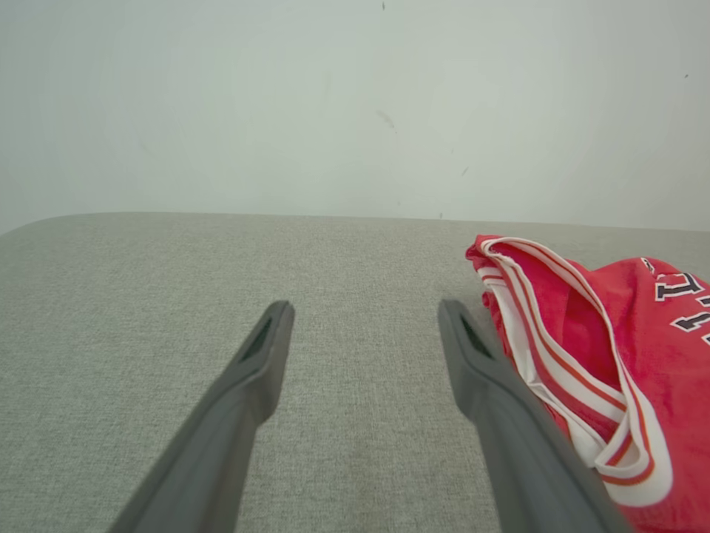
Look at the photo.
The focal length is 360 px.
dist the surface at 18,266 to the surface at 411,85 = 59 cm
the surface at 17,277/the surface at 356,41 farther from lens = the surface at 356,41
distance from the surface at 17,277 to the surface at 148,346 = 18 cm
distance from camera to the surface at 221,482 = 6 cm
the surface at 18,266 depth estimate = 32 cm
camera depth of the surface at 411,85 = 62 cm
